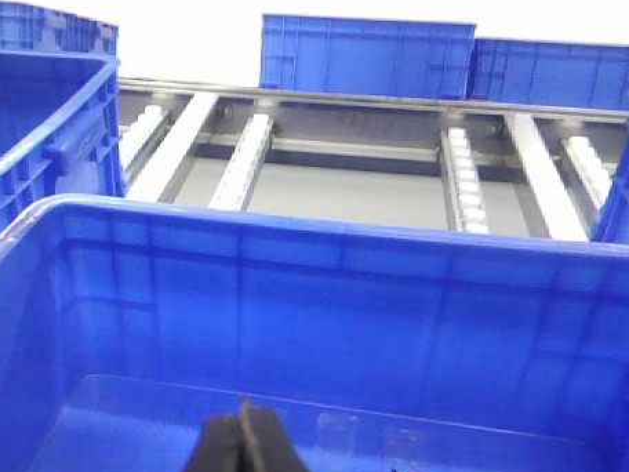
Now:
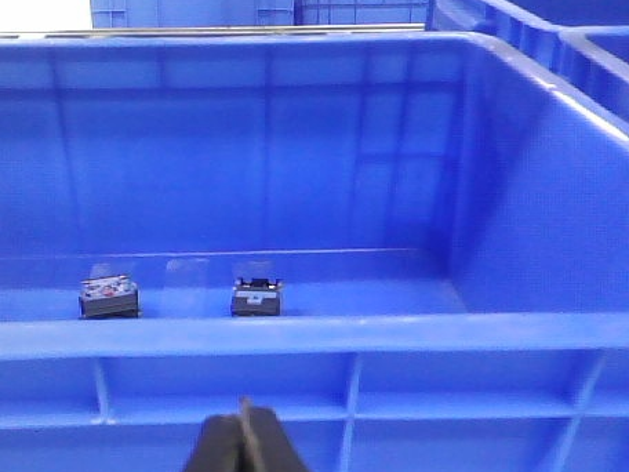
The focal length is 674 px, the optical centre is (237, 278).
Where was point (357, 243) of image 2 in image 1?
[518, 426]
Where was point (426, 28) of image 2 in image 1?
[622, 162]
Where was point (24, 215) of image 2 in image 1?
[191, 352]
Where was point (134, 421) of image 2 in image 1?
out of view
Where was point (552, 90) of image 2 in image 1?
out of view
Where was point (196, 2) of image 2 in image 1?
[368, 55]
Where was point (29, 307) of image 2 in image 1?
[188, 449]
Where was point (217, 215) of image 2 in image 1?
[375, 379]
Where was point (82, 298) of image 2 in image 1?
hidden
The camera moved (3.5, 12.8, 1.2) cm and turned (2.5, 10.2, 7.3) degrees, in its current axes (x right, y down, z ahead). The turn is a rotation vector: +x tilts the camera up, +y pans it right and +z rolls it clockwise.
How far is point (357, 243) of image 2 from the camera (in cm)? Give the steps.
Match in image 1: (518, 426)
Lens distortion: small
With the camera's turn undone = (518, 426) rotated by (-2.5, -10.2, -7.3) degrees = (405, 420)
Disparity in y = 420 - 243 = 177 px
Pixels from centre = 420 - 278 = 142 px
Depth = (focal length * move down - pixels from centre * move ahead) / disparity = (674 * 12.8 - 142 * 1.2) / 177 = (8627.2 - 170.4) / 177 = 8456.8 / 177 = 47.8 cm
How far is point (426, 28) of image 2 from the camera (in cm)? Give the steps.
Match in image 1: (622, 162)
Lens distortion: small
With the camera's turn undone = (622, 162) rotated by (-2.5, -10.2, -7.3) degrees = (460, 163)
Disparity in y = 163 - 28 = 135 px
Pixels from centre = 163 - 278 = -115 px
Depth = (focal length * move down - pixels from centre * move ahead) / disparity = (674 * 12.8 - (-115) * 1.2) / 135 = (8627.2 - (-138)) / 135 = 8765.2 / 135 = 64.9 cm
